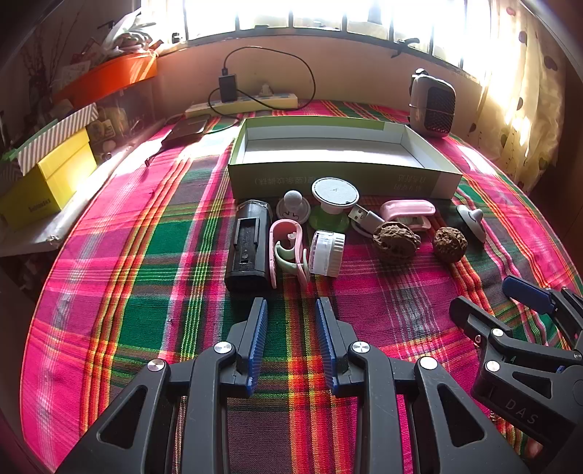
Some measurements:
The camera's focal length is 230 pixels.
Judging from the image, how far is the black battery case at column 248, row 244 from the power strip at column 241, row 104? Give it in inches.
approximately 16.7 in

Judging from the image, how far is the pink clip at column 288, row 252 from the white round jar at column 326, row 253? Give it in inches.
approximately 1.0 in

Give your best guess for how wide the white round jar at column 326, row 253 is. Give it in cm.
approximately 1.9 cm

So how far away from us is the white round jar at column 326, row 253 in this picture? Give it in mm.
approximately 128 mm

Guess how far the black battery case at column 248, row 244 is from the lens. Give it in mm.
approximately 137 mm

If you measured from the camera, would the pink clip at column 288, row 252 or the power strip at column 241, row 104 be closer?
the pink clip

